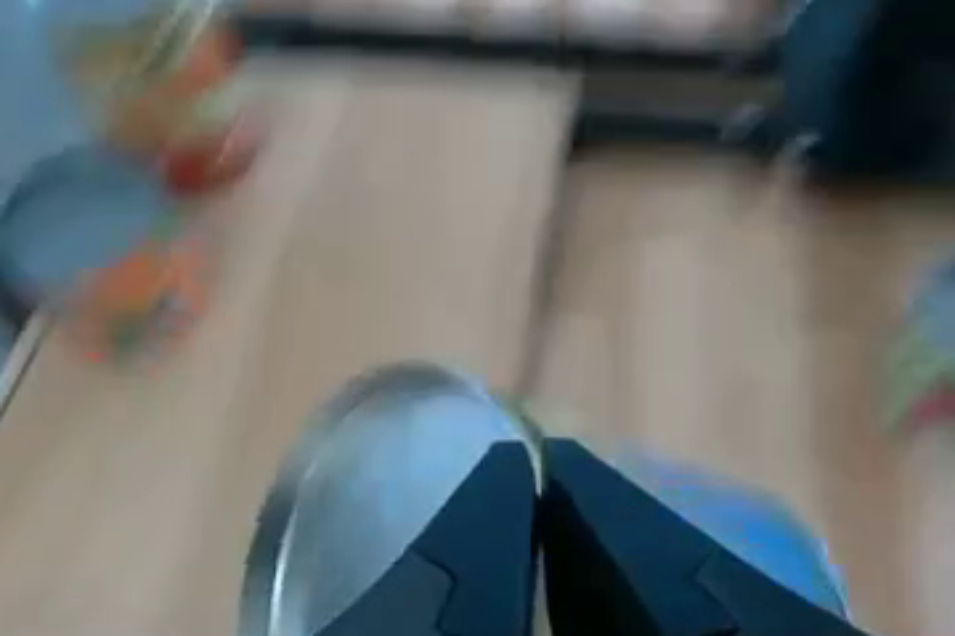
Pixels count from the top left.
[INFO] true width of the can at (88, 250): 0.08 meters
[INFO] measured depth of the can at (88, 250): 0.30 meters
